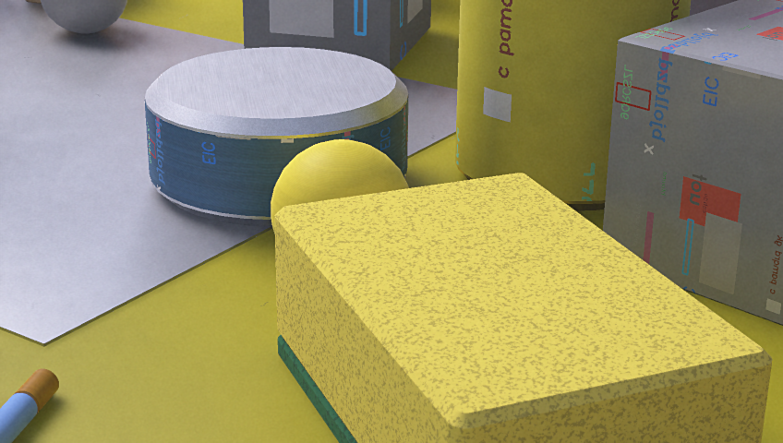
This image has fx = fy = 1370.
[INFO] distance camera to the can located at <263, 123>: 407 mm
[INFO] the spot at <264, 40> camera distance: 576 mm
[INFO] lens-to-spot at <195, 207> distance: 422 mm
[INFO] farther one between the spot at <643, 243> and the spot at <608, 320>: the spot at <643, 243>
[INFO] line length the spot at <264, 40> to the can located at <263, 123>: 176 mm
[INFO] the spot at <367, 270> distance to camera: 299 mm
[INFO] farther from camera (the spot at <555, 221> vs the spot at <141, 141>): the spot at <141, 141>
